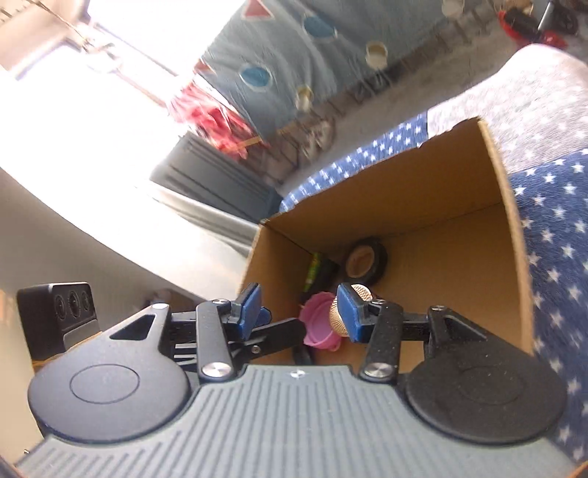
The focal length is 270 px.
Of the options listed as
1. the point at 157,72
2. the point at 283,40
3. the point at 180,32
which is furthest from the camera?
the point at 157,72

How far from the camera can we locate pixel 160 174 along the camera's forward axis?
1290mm

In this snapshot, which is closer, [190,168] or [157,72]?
[190,168]

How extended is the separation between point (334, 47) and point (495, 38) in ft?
3.344

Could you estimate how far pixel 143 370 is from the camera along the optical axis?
0.051 m

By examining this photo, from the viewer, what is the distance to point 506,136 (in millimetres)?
275

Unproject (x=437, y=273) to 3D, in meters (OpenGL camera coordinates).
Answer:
(0.155, -0.054, -0.274)

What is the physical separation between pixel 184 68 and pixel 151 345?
97.66 inches

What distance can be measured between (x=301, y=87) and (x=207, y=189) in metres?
0.963

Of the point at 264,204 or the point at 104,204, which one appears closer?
the point at 104,204

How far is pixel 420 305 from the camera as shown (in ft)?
0.890

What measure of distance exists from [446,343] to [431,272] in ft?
0.804

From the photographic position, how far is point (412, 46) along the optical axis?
1308 millimetres

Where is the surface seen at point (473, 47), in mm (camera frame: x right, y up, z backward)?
(1041, 1044, -1118)

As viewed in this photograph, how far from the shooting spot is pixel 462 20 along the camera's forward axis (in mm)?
1078

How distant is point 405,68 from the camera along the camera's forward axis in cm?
149.7

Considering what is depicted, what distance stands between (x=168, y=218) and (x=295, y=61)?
4.148 ft

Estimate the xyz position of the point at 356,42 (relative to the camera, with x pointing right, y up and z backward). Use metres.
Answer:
(0.359, 1.110, -1.389)

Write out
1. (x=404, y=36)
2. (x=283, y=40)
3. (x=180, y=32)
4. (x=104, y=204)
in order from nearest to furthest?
(x=104, y=204) < (x=404, y=36) < (x=283, y=40) < (x=180, y=32)

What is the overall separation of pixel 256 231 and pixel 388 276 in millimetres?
1155

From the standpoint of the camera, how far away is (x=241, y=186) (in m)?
1.617

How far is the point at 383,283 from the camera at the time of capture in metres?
0.329

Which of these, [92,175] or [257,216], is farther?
[257,216]
